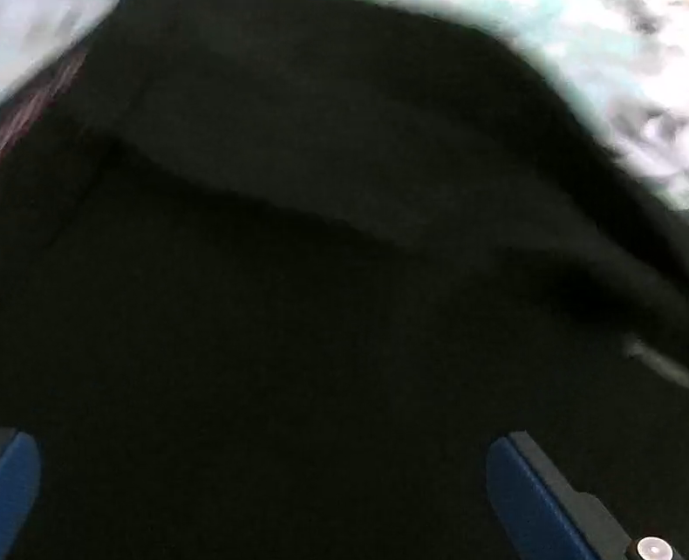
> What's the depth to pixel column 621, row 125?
approx. 36.8 cm
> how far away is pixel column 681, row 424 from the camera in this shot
approx. 19.8 cm
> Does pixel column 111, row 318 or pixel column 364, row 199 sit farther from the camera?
pixel column 364, row 199
